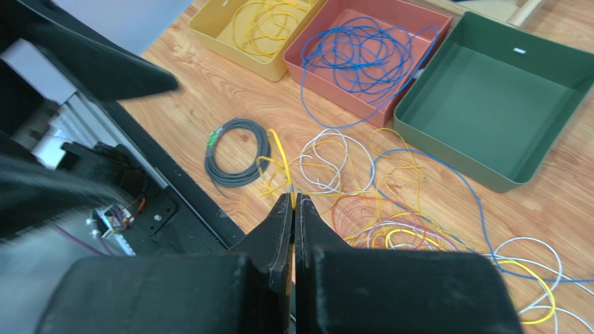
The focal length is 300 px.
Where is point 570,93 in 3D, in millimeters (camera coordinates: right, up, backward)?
(388, 102, -415)

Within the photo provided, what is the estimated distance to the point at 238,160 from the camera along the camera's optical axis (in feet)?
1.697

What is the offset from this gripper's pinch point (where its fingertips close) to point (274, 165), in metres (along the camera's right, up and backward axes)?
(-0.031, 0.017, -0.349)

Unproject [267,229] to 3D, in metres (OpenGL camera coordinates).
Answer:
(-0.008, -0.020, -0.095)

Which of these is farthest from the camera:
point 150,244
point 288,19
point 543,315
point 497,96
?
point 288,19

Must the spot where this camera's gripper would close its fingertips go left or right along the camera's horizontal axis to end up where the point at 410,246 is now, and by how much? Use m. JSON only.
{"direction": "right", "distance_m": 0.159}

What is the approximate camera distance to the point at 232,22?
24.36 inches

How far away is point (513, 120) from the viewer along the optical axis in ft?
1.407

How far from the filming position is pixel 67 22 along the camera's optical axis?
0.572 ft

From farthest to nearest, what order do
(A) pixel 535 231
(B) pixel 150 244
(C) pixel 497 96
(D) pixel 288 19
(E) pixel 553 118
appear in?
(D) pixel 288 19
(B) pixel 150 244
(C) pixel 497 96
(E) pixel 553 118
(A) pixel 535 231

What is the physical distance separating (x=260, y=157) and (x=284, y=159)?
0.040 metres

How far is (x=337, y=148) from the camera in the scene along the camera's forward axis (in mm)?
482

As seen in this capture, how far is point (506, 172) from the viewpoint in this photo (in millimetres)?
409

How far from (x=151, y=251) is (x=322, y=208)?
0.965ft

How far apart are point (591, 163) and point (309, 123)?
390 millimetres

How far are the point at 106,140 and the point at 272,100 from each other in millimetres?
354

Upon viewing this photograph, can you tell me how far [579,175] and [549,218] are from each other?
0.072 meters

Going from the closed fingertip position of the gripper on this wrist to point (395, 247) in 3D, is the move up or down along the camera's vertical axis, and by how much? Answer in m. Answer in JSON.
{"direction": "down", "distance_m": 0.094}

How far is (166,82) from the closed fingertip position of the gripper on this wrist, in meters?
0.120

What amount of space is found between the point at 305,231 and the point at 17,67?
747 mm

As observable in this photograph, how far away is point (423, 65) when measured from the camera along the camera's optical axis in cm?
46.5

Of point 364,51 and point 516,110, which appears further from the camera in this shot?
point 364,51

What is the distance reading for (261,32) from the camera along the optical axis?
593 millimetres

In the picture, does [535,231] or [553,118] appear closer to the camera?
[535,231]

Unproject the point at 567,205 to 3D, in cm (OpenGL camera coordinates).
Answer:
(35.5, -5.1, -38.4)

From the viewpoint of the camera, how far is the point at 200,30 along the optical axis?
58.0 centimetres

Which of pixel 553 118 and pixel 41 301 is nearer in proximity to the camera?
pixel 553 118
